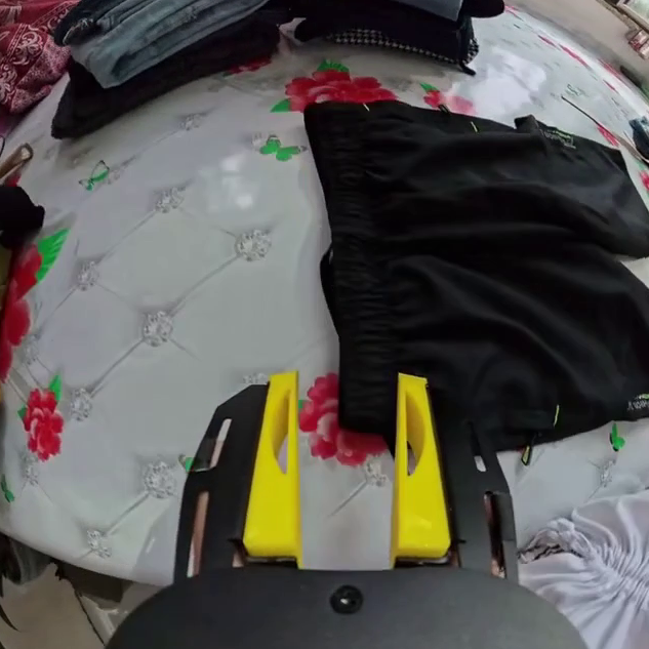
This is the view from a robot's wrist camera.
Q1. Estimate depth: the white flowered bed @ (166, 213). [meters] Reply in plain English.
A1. From the viewpoint of this photo, the white flowered bed @ (166, 213) is 0.422 m away.

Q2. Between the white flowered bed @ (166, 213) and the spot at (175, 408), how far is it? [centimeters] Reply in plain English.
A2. Going straight from the spot at (175, 408) to the white flowered bed @ (166, 213) covers 30.5 cm.

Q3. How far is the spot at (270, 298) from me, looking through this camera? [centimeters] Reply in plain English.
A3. The z-distance from the camera to the spot at (270, 298) is 38.5 cm.

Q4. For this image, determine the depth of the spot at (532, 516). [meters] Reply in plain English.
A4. Relative to the camera, the spot at (532, 516) sits at a depth of 0.304 m.

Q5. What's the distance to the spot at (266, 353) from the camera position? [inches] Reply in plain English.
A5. From the viewpoint of this photo, the spot at (266, 353) is 14.4 in away.

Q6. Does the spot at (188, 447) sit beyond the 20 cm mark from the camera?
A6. Yes.

